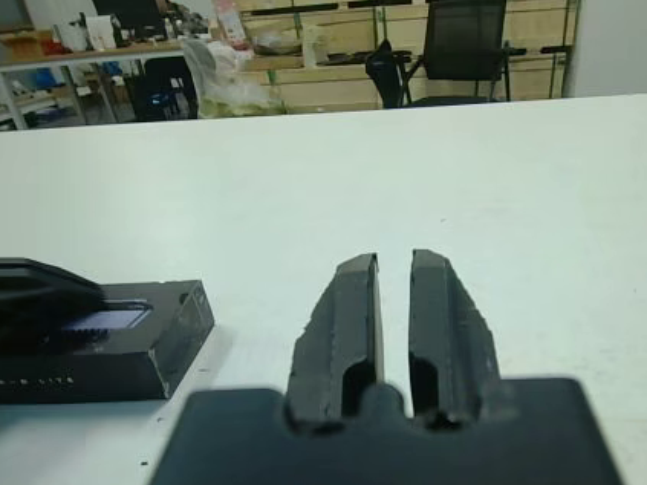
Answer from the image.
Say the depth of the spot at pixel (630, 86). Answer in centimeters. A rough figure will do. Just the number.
225

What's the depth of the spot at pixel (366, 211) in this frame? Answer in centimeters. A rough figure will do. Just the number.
35

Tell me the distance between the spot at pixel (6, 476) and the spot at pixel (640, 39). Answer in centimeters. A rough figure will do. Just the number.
285

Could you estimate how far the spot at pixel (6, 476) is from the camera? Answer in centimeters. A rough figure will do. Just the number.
17

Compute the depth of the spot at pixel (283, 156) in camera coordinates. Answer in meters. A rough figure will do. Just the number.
0.52

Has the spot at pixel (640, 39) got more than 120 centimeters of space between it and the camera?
yes

